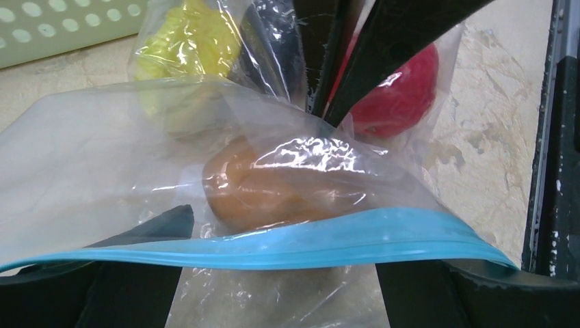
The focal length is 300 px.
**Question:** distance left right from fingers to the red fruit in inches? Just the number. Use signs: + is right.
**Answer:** 2.6

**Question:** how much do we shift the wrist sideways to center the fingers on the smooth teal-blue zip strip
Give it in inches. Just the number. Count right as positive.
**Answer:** 1.0

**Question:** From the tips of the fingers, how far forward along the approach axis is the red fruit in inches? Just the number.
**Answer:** 2.3

